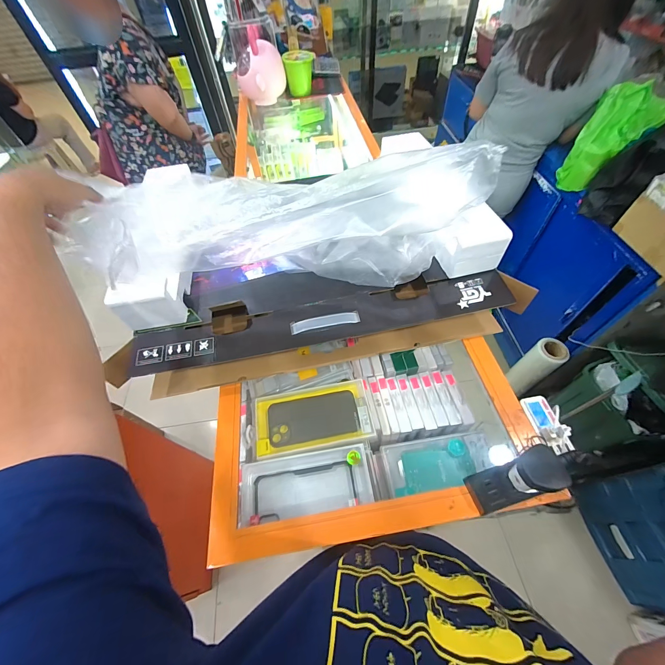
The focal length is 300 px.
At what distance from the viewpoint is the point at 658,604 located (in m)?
1.042

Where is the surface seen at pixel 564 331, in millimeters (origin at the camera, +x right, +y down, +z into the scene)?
(995, -4, 1283)

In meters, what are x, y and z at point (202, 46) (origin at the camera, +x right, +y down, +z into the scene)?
(-0.772, -1.705, 1.781)

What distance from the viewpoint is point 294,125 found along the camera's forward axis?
1.564m

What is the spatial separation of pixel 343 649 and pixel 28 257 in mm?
409

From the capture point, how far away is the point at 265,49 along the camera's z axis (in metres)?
1.114

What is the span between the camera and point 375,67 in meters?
2.070

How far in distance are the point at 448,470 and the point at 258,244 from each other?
1.554 feet

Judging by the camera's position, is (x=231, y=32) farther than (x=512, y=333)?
No

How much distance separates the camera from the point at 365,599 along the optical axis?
0.857ft

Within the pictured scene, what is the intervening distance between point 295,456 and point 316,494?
6.3cm

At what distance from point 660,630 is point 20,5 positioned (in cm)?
391.4

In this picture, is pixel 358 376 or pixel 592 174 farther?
pixel 592 174

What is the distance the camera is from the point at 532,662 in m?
0.223

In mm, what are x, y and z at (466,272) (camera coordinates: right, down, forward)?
(216, -97, 481)

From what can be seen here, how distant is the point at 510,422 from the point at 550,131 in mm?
1281

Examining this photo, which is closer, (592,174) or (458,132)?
(592,174)

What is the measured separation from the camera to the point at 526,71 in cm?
104.3

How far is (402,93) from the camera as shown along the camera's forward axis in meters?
2.225

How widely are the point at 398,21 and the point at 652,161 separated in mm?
2052

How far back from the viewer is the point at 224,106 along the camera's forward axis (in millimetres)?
2011

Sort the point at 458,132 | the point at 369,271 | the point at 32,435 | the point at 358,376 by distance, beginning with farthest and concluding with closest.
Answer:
the point at 458,132, the point at 358,376, the point at 369,271, the point at 32,435

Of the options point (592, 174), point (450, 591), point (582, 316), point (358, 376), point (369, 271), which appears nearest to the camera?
point (450, 591)
